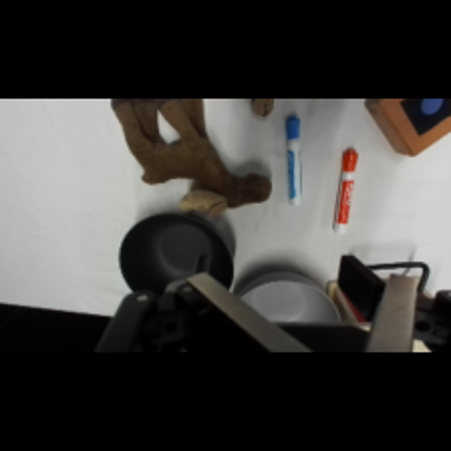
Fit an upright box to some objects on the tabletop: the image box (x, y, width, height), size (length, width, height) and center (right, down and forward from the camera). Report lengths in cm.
brown stuffed animal: [113, 99, 159, 116]; [22.1, 12.1, 5.7]; [-5.4, -9.5, 33.8] cm
red marker: [334, 149, 24, 85]; [11.8, 2.0, 1.8]; [17.3, -4.8, 35.5] cm

